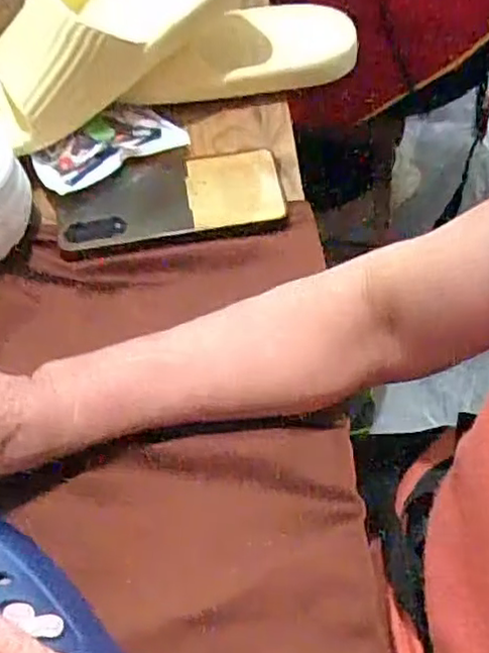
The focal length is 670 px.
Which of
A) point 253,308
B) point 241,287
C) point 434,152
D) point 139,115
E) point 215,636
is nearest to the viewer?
point 215,636

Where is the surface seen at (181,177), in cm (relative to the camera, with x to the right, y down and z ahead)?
(-4.6, -10.9, 49.6)

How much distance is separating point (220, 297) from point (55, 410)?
0.460 feet

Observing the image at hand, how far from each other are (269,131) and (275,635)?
371 millimetres

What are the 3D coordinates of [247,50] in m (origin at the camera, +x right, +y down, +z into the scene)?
(0.002, -0.215, 0.537)

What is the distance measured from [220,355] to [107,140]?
0.212 meters

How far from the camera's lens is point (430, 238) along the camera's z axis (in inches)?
14.47

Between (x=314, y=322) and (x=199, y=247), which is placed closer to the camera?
(x=314, y=322)

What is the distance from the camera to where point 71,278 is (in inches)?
18.27

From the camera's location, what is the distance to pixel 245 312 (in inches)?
15.45

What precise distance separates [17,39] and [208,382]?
0.315 meters

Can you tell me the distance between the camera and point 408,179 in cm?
104.7

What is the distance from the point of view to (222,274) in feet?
1.503

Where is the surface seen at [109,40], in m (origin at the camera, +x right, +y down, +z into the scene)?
(-0.088, -0.186, 0.447)

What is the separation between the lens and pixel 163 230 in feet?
1.539

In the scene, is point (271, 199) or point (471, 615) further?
point (271, 199)

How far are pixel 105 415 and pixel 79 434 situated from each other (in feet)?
0.058

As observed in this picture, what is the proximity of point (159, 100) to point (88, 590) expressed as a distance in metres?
0.373

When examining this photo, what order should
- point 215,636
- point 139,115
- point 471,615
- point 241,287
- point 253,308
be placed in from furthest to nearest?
point 139,115 → point 241,287 → point 253,308 → point 215,636 → point 471,615

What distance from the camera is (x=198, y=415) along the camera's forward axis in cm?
38.5

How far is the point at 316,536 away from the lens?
36.9cm

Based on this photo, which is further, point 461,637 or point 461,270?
point 461,270

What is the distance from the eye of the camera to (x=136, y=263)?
0.463m
